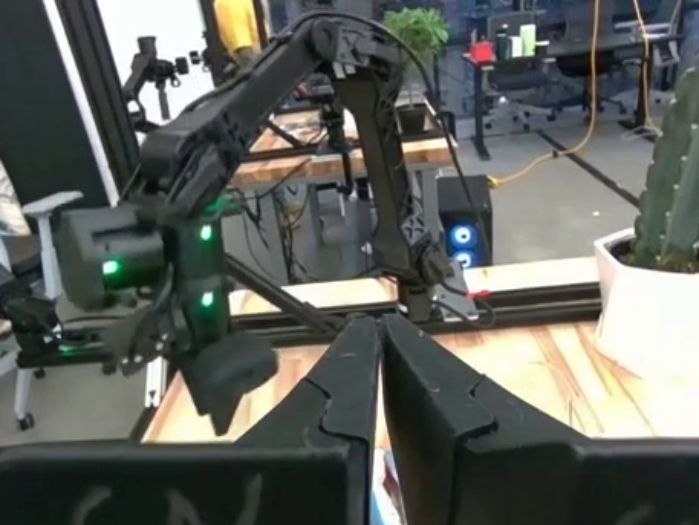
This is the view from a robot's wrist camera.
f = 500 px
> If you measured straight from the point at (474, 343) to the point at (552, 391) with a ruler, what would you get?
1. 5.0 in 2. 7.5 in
1
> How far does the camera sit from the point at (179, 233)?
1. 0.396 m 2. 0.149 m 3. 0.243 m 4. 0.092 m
1
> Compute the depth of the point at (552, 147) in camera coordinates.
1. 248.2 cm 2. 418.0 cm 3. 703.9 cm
2
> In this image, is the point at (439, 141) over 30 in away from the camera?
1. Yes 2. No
1
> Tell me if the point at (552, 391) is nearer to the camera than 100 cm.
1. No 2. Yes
2
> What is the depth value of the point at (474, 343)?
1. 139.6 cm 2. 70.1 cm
2
